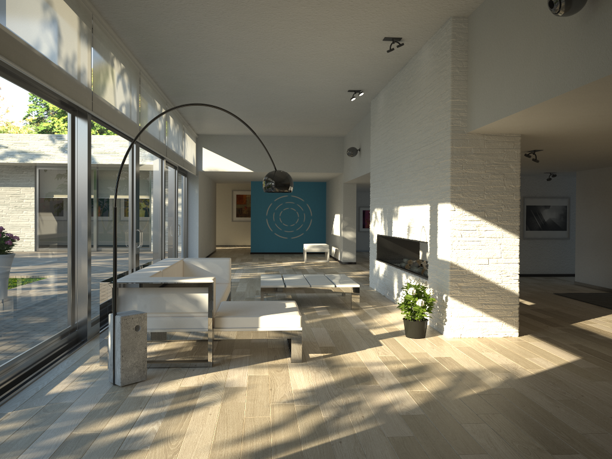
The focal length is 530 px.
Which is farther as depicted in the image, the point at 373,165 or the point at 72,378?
the point at 373,165

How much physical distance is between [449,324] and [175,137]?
626cm

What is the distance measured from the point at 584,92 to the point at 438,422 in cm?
225

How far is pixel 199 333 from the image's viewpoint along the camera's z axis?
4096mm

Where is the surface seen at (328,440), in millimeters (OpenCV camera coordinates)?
(115, 1120, 2721)

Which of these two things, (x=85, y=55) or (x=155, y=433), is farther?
(x=85, y=55)

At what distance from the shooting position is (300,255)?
15.6m

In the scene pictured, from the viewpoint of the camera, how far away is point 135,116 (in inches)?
255

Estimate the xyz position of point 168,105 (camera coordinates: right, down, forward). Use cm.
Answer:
(-227, -193, 872)

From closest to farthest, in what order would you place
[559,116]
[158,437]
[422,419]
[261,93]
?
1. [158,437]
2. [422,419]
3. [559,116]
4. [261,93]

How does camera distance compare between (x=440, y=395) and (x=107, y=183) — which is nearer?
(x=440, y=395)

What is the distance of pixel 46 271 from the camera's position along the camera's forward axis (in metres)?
4.22

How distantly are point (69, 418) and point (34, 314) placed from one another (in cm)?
130

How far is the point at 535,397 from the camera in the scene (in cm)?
339

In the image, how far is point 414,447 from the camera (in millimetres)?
2643

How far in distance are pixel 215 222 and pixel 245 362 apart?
42.8 ft

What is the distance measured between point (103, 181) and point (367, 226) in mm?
12635

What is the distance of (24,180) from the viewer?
3.82m

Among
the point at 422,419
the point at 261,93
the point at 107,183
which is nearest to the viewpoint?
the point at 422,419

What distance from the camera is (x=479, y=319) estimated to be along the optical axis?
16.6 feet

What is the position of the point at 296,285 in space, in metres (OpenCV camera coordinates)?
(-0.11, 0.77, 6.49)

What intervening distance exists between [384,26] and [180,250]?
7818 millimetres

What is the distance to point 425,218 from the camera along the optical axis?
18.9 ft
